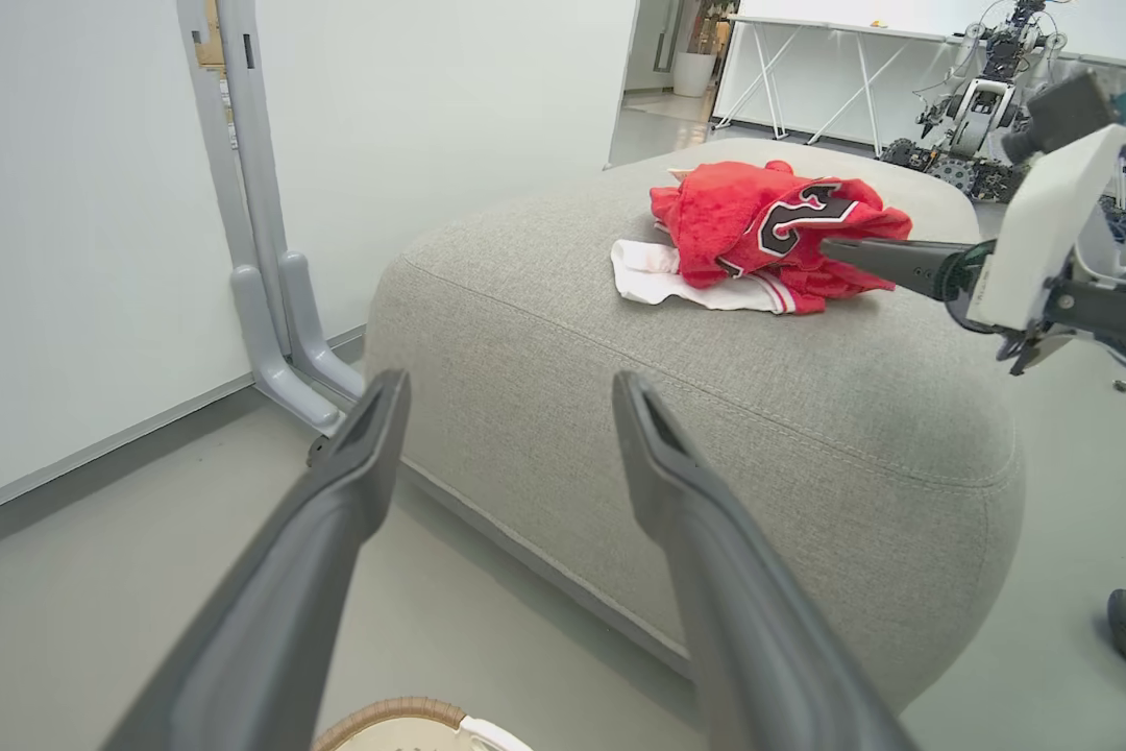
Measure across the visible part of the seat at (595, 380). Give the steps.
True size ≈ 51.7 cm
Edge pixels: (367, 338), (1020, 459)
Size in the image = √((1020 - 367)² + (459 - 338)²) = 664 px
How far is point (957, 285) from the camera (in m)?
0.281
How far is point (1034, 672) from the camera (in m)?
0.526
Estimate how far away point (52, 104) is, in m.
0.442
